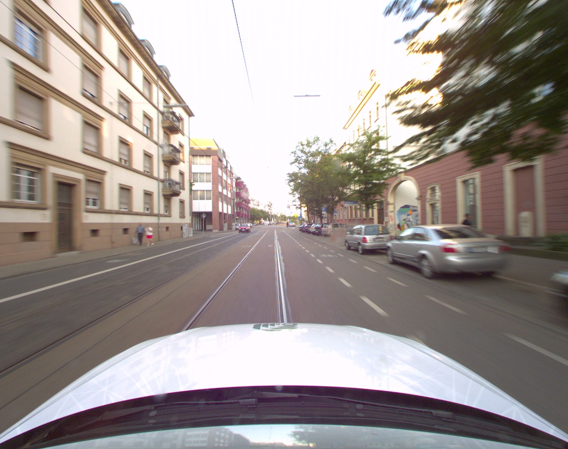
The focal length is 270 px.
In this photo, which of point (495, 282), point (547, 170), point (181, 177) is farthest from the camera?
point (181, 177)

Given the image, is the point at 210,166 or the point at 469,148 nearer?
the point at 469,148

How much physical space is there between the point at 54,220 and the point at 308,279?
41.4 feet

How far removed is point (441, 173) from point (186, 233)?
24970 millimetres

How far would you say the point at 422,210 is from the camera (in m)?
20.4

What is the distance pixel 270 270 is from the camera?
8.74 m

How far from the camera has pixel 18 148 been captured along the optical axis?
10.6 meters

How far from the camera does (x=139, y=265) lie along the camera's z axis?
10378mm

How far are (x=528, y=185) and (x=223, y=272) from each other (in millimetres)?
13277

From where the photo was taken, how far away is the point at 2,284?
24.0 feet

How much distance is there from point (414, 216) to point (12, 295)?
2756cm

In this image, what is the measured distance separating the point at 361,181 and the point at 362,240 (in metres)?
5.13

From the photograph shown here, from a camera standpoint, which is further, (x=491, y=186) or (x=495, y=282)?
(x=491, y=186)

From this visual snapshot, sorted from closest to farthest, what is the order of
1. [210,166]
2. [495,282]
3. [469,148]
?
[495,282], [469,148], [210,166]

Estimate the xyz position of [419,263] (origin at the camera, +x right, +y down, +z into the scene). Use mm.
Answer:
(3823, 1088, 7962)

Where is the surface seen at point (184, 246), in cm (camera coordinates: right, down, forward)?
(-706, 154, 1885)

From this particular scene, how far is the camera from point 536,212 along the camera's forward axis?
11.9m

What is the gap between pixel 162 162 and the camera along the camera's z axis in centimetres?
2491

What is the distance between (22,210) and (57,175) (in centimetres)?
255

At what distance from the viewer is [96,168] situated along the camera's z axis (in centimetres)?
1547

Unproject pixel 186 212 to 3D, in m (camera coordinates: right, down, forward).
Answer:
(-11.65, -1.46, 31.94)

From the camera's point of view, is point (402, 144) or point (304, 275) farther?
point (402, 144)

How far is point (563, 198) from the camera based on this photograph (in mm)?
10612
